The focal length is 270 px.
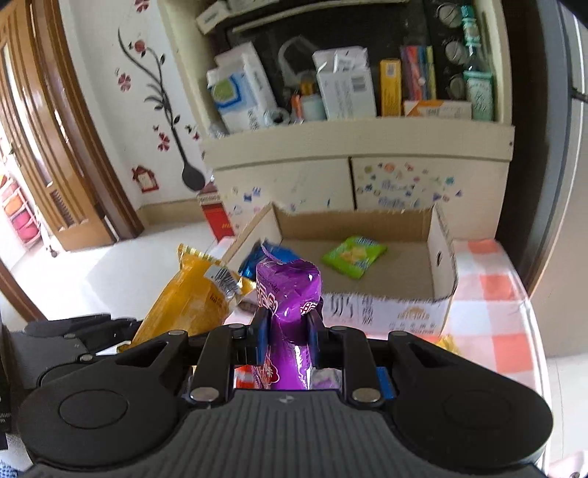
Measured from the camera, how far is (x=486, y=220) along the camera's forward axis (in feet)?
1.22

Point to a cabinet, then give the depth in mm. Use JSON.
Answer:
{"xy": [352, 176], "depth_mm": 422}

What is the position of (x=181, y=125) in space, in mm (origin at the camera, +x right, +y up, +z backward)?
(-436, 521, -988)

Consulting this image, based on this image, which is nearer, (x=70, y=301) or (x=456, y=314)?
(x=456, y=314)

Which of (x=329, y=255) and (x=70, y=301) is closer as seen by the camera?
(x=329, y=255)

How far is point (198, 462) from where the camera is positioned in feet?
0.12

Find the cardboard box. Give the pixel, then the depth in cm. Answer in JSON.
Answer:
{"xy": [443, 279], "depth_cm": 29.6}

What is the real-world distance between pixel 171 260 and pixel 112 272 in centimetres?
38.2

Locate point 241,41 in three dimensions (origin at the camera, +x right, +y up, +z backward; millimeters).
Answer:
(-81, 381, -384)

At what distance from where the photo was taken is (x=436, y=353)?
71 mm

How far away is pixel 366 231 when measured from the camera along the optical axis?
444mm

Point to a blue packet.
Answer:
(253,261)

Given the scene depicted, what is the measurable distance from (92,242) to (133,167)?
0.60 meters

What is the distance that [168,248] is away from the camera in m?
1.17

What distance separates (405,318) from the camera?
27.6 cm

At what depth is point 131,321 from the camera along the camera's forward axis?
0.615 feet

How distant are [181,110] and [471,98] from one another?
1010mm

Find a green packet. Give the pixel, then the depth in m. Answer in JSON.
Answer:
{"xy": [354, 255], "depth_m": 0.407}

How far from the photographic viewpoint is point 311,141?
0.40m

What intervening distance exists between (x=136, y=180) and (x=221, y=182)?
1.04 meters

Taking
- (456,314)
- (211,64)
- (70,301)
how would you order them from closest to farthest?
(456,314) < (211,64) < (70,301)
